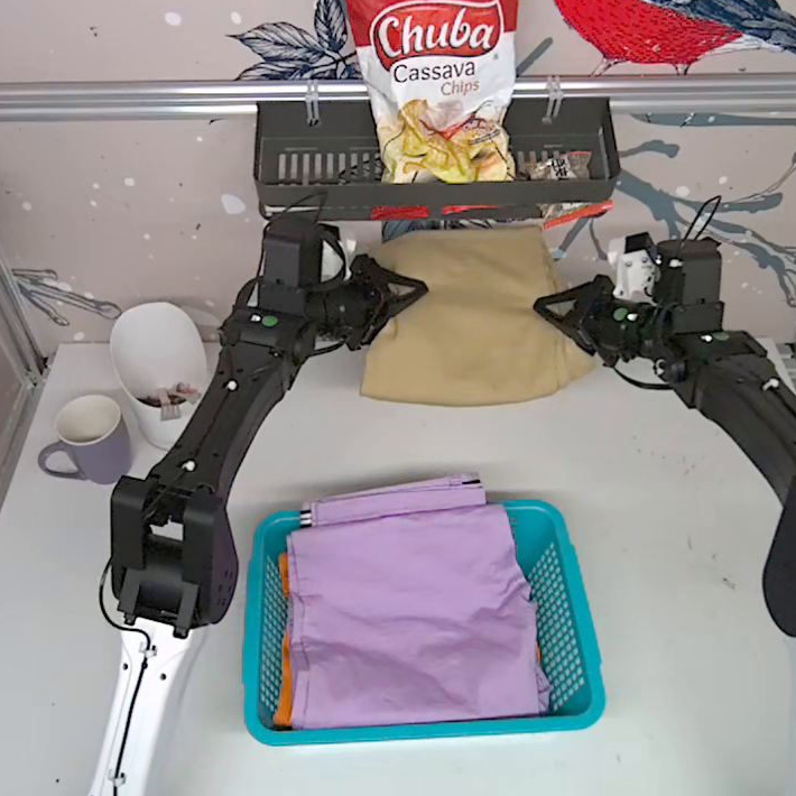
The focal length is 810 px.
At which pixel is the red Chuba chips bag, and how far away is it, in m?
(436, 34), 0.814 m
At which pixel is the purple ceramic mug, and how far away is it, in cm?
(91, 428), 106.8 cm
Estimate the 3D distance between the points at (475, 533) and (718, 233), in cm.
60.4
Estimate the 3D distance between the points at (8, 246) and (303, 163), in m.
0.467
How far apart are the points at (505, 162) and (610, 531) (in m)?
0.476
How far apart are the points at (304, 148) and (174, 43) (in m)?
0.182
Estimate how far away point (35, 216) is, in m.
1.099
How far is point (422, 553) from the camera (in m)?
0.892
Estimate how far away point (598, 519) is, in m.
1.053
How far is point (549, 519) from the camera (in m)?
0.925
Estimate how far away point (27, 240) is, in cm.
112.6
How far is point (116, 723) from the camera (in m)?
0.671
